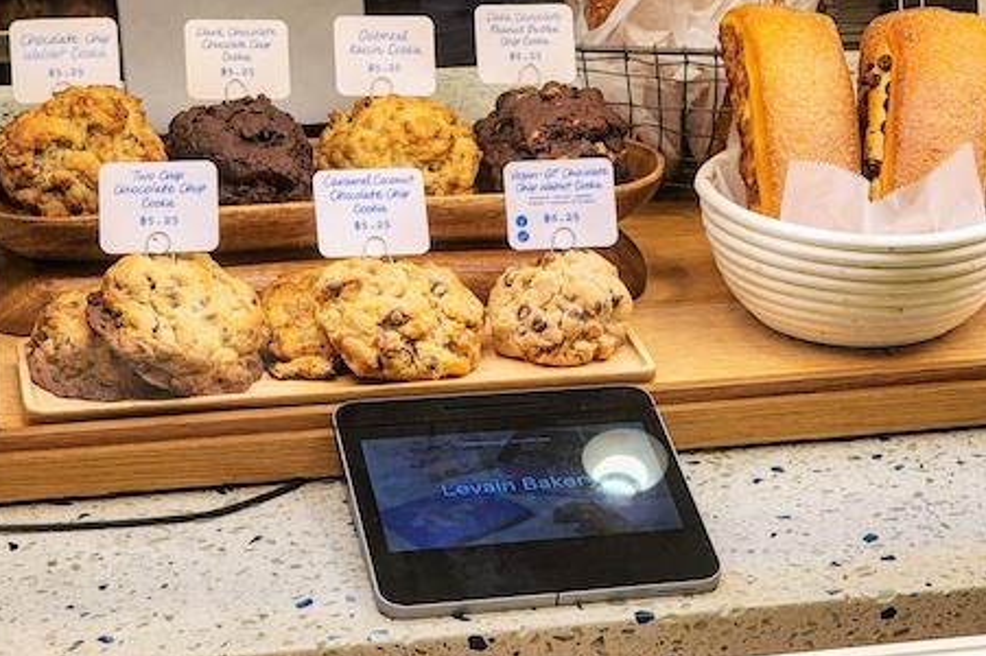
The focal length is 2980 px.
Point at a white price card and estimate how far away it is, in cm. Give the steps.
Pixel: (158, 208)
Edges: (101, 211), (217, 204)
Span in the image = sqrt((217 - 101)^2 + (211 - 204)^2) = 116 px
Physical span: about 6.6 cm
Depth = focal length * physical span / span in the image = 2980 * 6.6 / 116 = 169.6 cm
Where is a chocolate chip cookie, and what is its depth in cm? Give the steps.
Pixel: (182, 322)
Edges: (101, 283), (261, 361)
Span in the image = sqrt((261 - 101)^2 + (361 - 283)^2) = 178 px
Physical span: about 10.0 cm
Depth = focal length * physical span / span in the image = 2980 * 10.0 / 178 = 167.4 cm
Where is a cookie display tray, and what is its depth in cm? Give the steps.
Pixel: (302, 226)
Edges: (1, 239), (656, 186)
Span in the image = sqrt((656 - 1)^2 + (239 - 186)^2) = 657 px
Physical span: about 39.6 cm
Depth = focal length * physical span / span in the image = 2980 * 39.6 / 657 = 179.6 cm
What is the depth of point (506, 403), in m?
1.708
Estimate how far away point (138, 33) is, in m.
1.977
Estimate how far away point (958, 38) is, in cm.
181.1
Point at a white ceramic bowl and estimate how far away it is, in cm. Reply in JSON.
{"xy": [858, 272], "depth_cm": 173.0}
